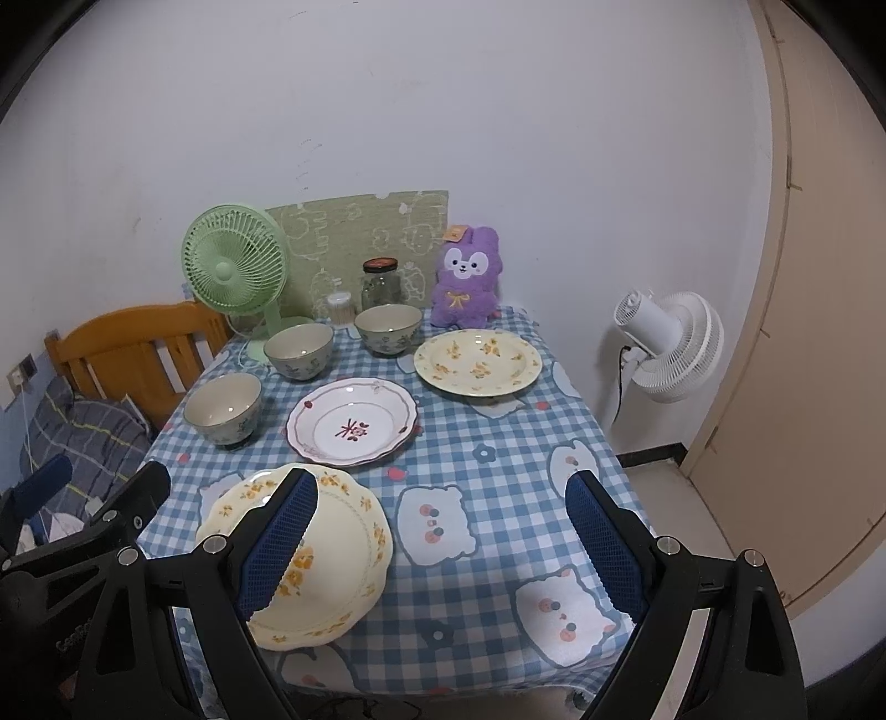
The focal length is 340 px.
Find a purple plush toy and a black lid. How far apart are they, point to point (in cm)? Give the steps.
Purple plush toy: at (469, 268), depth ≈ 65.1 cm
Black lid: at (374, 266), depth ≈ 64.6 cm
Gap across the image ≈ 19.0 cm
Depth gap = 65.1 − 64.6 = 0.5 cm
Total distance = √(gap across the image² + depth gap²) = √(19.0² + 0.5²) = 19.0 cm
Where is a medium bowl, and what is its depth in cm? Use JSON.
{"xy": [222, 409], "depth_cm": 43.8}
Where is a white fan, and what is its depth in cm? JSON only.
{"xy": [678, 331], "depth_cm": 64.8}
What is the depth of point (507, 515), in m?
0.344
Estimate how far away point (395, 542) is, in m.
0.320
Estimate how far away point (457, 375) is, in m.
0.557
